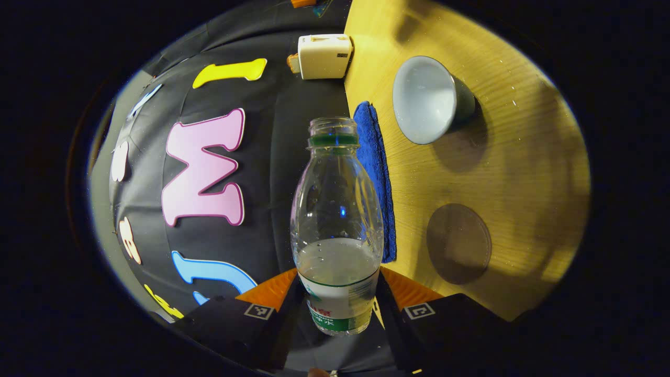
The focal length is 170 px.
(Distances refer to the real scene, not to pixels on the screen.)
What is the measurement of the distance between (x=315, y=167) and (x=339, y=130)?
2.8cm

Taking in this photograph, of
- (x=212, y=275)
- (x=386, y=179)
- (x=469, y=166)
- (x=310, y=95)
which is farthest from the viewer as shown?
(x=310, y=95)

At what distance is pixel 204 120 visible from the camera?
1.154ft

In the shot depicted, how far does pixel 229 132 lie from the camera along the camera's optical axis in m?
0.375

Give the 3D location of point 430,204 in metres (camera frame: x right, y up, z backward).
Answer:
(0.103, -0.016, -0.171)

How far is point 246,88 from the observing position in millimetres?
395

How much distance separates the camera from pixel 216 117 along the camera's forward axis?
365 millimetres

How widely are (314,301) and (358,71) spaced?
20.63 inches

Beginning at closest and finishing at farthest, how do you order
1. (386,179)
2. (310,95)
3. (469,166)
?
1. (469,166)
2. (386,179)
3. (310,95)

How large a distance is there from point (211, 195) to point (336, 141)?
42.4cm

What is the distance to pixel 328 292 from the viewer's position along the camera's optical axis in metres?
0.090

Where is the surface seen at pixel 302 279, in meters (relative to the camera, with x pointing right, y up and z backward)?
(-0.025, -0.068, -0.099)

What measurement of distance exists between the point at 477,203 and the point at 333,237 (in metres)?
0.116

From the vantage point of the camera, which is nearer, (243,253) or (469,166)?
(469,166)

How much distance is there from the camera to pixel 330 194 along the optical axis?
0.090 m

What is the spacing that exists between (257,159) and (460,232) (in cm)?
44.9

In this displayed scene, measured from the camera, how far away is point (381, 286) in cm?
10.8

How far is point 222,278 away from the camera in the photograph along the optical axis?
0.328 meters

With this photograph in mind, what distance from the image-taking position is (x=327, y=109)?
0.477 meters

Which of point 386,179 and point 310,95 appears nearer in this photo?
point 386,179

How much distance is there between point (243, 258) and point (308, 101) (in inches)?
21.74

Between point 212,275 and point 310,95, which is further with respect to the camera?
point 310,95

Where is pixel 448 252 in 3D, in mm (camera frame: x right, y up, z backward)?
(107, -67, -132)
